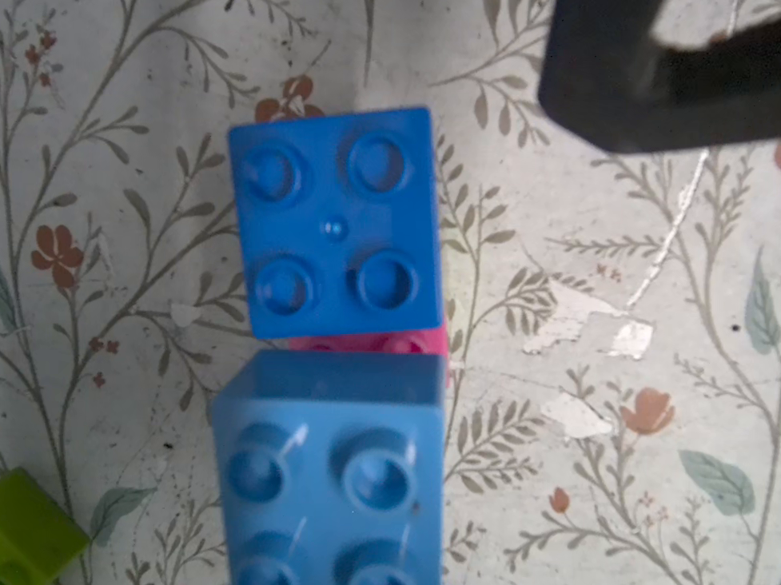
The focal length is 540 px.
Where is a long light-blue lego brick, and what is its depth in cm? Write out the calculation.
Location: (329, 423)
Edge pixels: (230, 572), (440, 575)
Span in the image = sqrt((440 - 230)^2 + (575 - 572)^2) = 210 px
Physical span: about 2.7 cm
Distance from the camera = focal length * physical span / span in the image = 540 * 2.7 / 210 = 6.9 cm
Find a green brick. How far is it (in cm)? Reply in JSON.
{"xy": [9, 539], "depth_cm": 14.9}
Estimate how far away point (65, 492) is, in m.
0.166
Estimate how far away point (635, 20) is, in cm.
5.0
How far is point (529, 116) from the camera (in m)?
0.131
